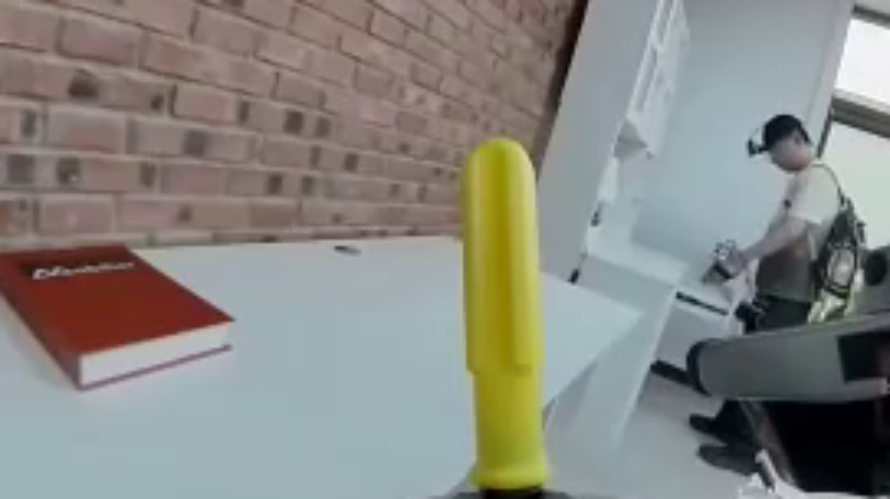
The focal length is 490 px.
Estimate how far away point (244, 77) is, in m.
0.747
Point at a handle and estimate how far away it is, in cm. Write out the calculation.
Location: (500, 306)
Edges: (500, 139), (507, 490)
Size in the image = sqrt((507 - 500)^2 + (490 - 139)^2) = 351 px
Actual size ≈ 8.5 cm
Depth = focal length * actual size / size in the image = 490 * 8.5 / 351 = 11.9 cm
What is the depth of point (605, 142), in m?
1.768
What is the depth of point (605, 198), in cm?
187.2
